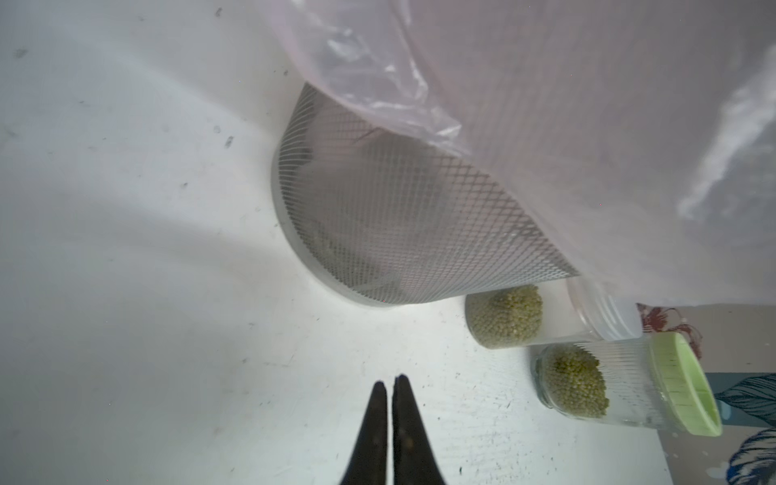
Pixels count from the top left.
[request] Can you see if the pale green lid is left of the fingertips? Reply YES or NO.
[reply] NO
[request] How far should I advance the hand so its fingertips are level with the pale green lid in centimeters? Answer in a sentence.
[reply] In the gripper's forward direction, the gap from the tips to the pale green lid measures 9.1 centimetres.
